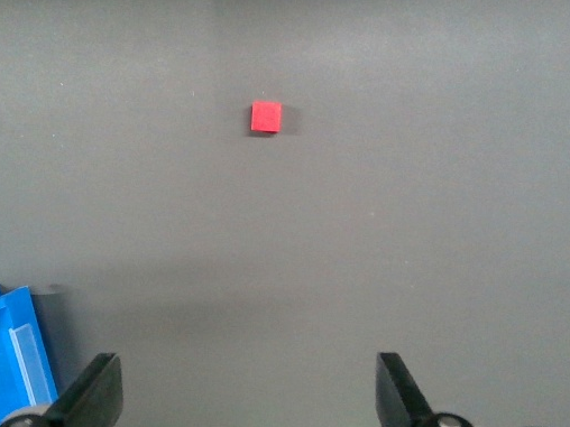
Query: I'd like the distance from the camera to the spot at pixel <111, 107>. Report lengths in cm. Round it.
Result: 57cm
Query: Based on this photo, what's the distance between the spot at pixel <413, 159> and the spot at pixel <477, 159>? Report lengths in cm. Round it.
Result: 9cm
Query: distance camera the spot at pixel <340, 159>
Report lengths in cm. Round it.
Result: 59cm
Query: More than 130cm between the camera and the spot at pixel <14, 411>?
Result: nope
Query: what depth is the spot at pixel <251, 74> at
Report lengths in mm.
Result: 568mm
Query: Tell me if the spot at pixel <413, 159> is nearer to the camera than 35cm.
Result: nope
